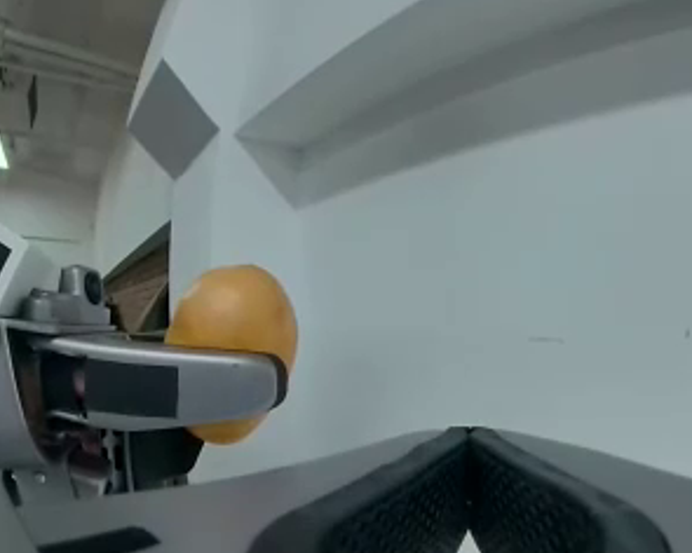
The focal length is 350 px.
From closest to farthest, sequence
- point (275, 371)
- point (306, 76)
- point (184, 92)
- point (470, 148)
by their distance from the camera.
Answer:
point (275, 371)
point (470, 148)
point (306, 76)
point (184, 92)

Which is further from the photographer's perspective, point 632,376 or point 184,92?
point 184,92

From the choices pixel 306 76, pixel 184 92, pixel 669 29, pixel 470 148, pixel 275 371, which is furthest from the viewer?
pixel 184 92

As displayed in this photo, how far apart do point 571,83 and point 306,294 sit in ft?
2.159

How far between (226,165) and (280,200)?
0.472 feet

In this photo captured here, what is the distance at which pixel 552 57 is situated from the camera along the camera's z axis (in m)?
0.373

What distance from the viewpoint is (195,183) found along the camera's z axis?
0.872 m

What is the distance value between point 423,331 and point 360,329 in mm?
152

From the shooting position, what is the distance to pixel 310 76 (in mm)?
557

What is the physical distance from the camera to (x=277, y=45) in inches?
25.98

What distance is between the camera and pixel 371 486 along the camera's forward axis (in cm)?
8.3

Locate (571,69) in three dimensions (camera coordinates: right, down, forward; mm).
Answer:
(277, -280, 354)

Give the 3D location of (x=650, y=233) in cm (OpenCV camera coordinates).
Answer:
(32.8, -4.5, 28.8)

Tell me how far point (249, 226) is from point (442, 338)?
19.56 inches

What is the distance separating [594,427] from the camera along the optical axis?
0.340 metres

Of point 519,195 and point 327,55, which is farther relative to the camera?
point 327,55

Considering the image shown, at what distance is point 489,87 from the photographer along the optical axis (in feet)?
1.492

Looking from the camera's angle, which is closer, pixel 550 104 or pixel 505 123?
pixel 550 104

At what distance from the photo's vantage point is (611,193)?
32.4 centimetres

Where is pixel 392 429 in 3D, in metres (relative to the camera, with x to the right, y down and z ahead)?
(0.070, 0.271, 0.609)

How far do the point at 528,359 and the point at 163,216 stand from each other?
1.465m

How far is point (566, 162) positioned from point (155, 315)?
49.27 inches

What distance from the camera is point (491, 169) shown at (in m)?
0.454
